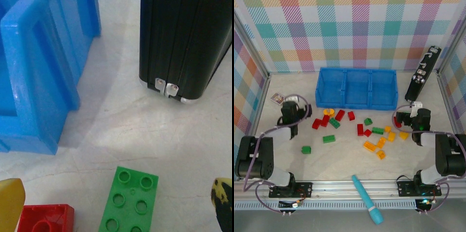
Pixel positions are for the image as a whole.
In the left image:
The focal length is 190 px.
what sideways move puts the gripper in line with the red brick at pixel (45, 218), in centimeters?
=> Seen from the wrist camera, the red brick at pixel (45, 218) is offset from the fingertips by 5.2 cm left.
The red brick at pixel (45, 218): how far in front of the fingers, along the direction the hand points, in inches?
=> The gripper's remaining advance to be level with the red brick at pixel (45, 218) is 0.8 in.
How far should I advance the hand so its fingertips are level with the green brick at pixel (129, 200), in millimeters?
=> Measured along the approach axis, the fingertips are short of the green brick at pixel (129, 200) by 23 mm.
